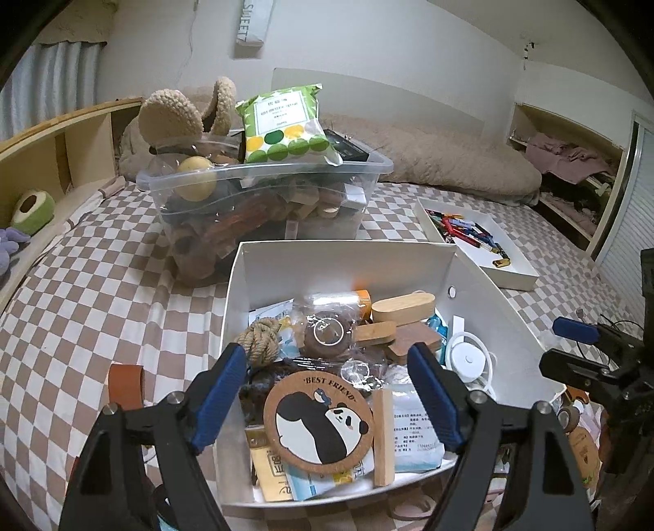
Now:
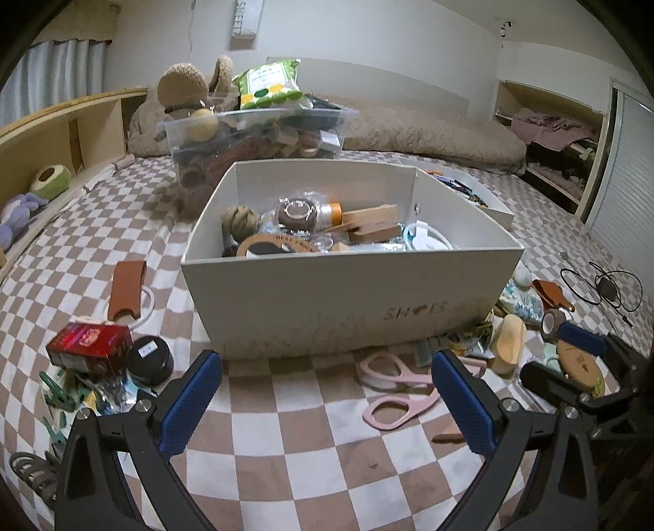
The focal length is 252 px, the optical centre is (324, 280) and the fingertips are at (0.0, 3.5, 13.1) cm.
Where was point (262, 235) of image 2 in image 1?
[289, 377]
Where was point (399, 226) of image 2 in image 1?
[438, 336]
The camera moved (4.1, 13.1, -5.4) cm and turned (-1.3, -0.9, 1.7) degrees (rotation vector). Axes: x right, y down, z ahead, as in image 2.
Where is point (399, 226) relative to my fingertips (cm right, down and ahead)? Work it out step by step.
Match in image 1: (438, 336)
Lens distortion: too large to triangulate
Estimated depth ≈ 31.8 cm
Right of the camera ≈ 9.9 cm
Down from the camera ≈ -7.2 cm
From the fingertips = (right, down, depth) − fingertips = (9.9, -7.2, 31.8) − (0.0, 3.5, 13.1) = (9.9, -10.7, 18.7) cm
If I closed now, would that point be between the fingertips? no
